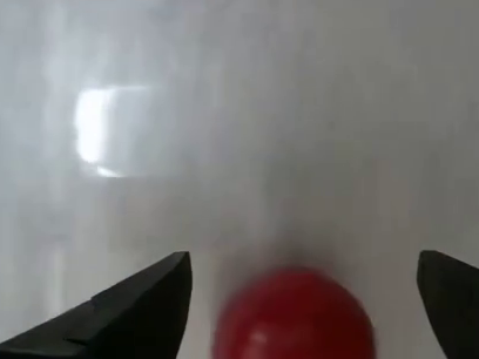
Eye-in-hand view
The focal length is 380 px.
Measure how far the small red round fruit located at x=292, y=340 is from the gripper's fingertips. (Unit: centimeters) -> 5.2 cm from the fingertips.
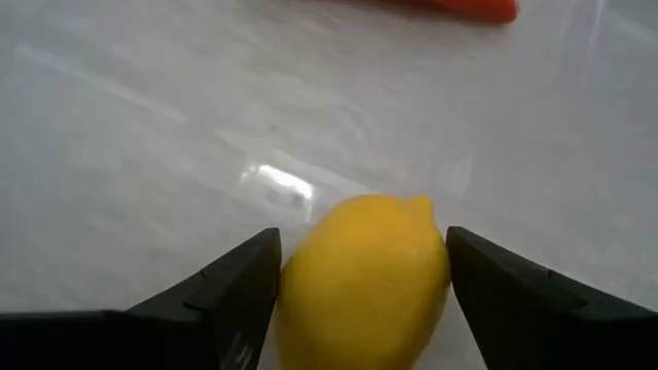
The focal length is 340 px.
Measure how far the lemon located at x=366, y=278 is from the gripper's fingertips. (Unit: centimeters) -> 1.8 cm from the fingertips.
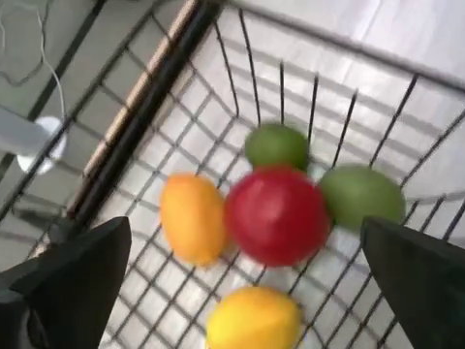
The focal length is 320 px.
Measure how far the red round fruit located at x=277, y=215 is from the gripper's fingertips. (Unit: centimeters) -> 9.5 cm from the fingertips.
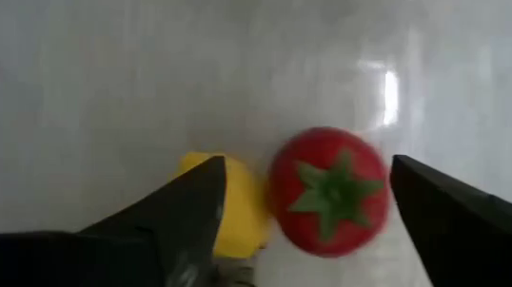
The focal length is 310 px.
Measure how far the tomato located at x=329, y=193 is from the gripper's fingertips. (Unit: centimeters) -> 3.7 cm from the fingertips.
